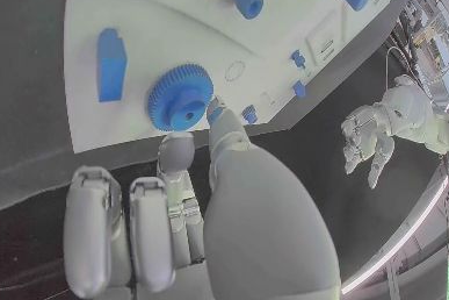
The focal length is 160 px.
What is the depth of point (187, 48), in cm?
9.6
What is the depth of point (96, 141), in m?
0.11
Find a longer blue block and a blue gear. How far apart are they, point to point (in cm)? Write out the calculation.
Longer blue block: pixel (111, 54), depth ≈ 5.1 cm
Blue gear: pixel (181, 97), depth ≈ 11.3 cm
Offset in the image plane ≈ 1.8 cm
Depth offset = 11.3 - 5.1 = 6.2 cm
Straight-line distance = √(offset in the image plane² + depth offset²) = √(1.8² + 6.2²) = 6.5 cm
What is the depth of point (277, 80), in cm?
21.7
